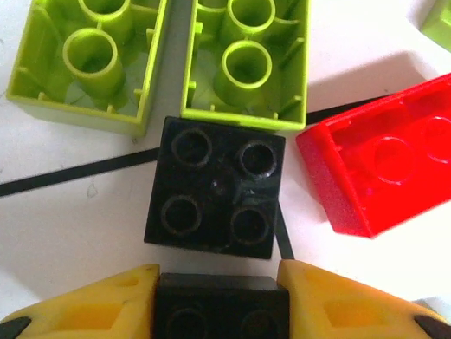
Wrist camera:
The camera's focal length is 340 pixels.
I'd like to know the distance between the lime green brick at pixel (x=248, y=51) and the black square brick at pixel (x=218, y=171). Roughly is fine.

3 centimetres

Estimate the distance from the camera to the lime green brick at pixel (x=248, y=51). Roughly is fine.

9 centimetres

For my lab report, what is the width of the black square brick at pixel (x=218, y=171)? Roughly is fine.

3 centimetres

